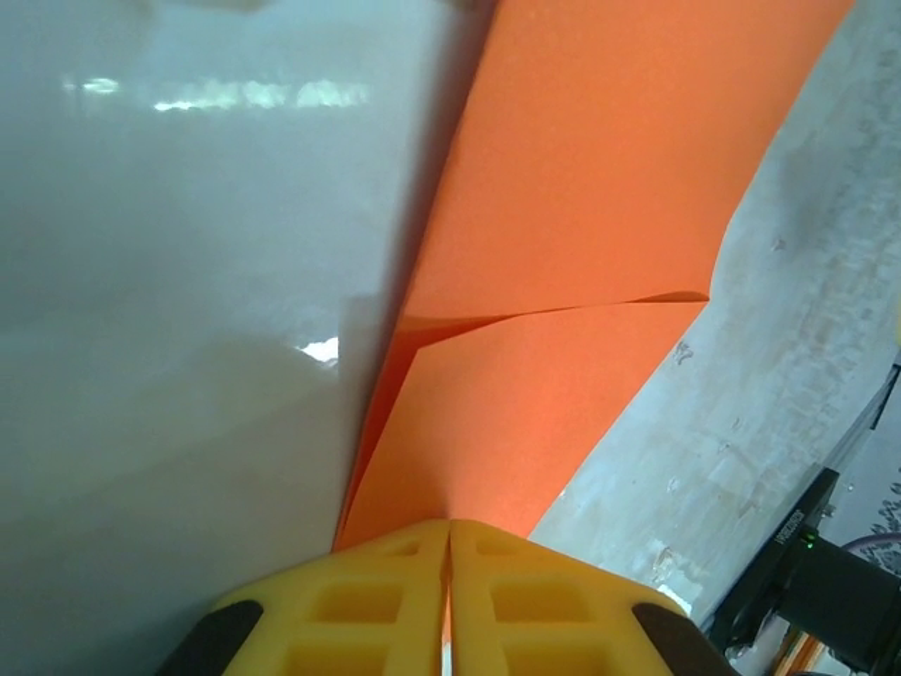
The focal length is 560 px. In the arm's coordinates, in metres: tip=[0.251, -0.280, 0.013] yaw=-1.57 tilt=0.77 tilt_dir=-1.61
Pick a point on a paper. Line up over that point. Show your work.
Paper: pixel (591, 211)
Spot straight below the gripper: (440, 540)
Offset right in the picture: about 0.034 m
Offset up in the picture: about 0.051 m
Picture right, in the arm's axes = (cos(yaw), sin(yaw)) = (cos(-1.57), sin(-1.57)) = (0.001, -1.000)
Picture up, in the arm's axes = (-sin(yaw), cos(yaw)) = (1.000, 0.001)
Move = offset right * picture right + offset up * picture up = 0.034 * (0.001, -1.000) + 0.051 * (1.000, 0.001) = (0.051, -0.034) m
Target = tip + move = (0.251, -0.280) + (0.051, -0.034) = (0.302, -0.314) m
Length of the move = sqrt(0.051^2 + (-0.034)^2) = 0.061 m
Lined up before moving (within 0.02 m)? 0.061 >= 0.02, so no
